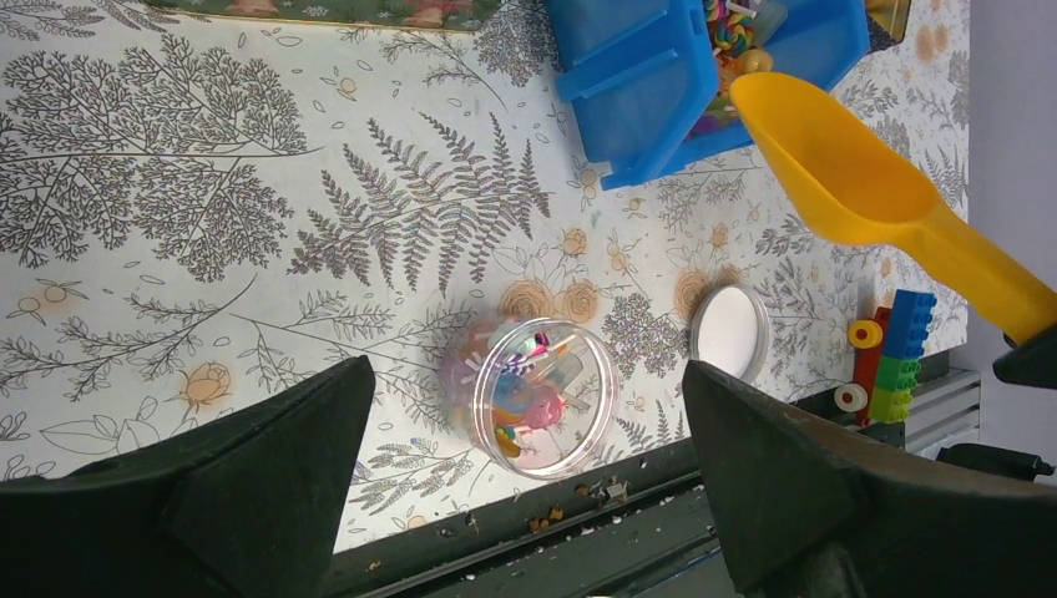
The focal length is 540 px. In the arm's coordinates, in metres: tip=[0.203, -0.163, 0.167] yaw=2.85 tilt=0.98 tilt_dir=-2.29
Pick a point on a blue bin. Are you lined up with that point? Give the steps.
Blue bin: pixel (640, 80)
Going straight down, the gripper lands at: (369, 334)
Offset right in the image ≈ 0.120 m
Offset up in the image ≈ 0.134 m
Image right, in the arm's axes = (cos(yaw), sin(yaw)) = (cos(2.85), sin(2.85)) = (-0.958, 0.287)
Image up, in the arm's axes = (-sin(yaw), cos(yaw)) = (-0.287, -0.958)
Move = offset right × image right + offset up × image up = 0.120 × (-0.958, 0.287) + 0.134 × (-0.287, -0.958) = (-0.153, -0.094) m
Target = tip + move = (0.203, -0.163) + (-0.153, -0.094) = (0.050, -0.257) m
Length of the move = √((-0.153)² + (-0.094)²) = 0.180 m
Lined up (within 0.02 m)? 0.180 ≥ 0.02, so no
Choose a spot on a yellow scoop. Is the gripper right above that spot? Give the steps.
Yellow scoop: pixel (868, 202)
Going straight down, the gripper lands at: (369, 334)
Offset right in the image ≈ 0.215 m
Offset up in the image ≈ 0.070 m
Image right, in the arm's axes = (cos(yaw), sin(yaw)) = (cos(2.85), sin(2.85)) = (-0.958, 0.287)
Image up, in the arm's axes = (-sin(yaw), cos(yaw)) = (-0.287, -0.958)
Move = offset right × image right + offset up × image up = 0.215 × (-0.958, 0.287) + 0.070 × (-0.287, -0.958) = (-0.226, -0.005) m
Target = tip + move = (0.203, -0.163) + (-0.226, -0.005) = (-0.023, -0.168) m
Length of the move = √((-0.226)² + (-0.005)²) = 0.226 m
Lined up (within 0.02 m)? 0.226 ≥ 0.02, so no
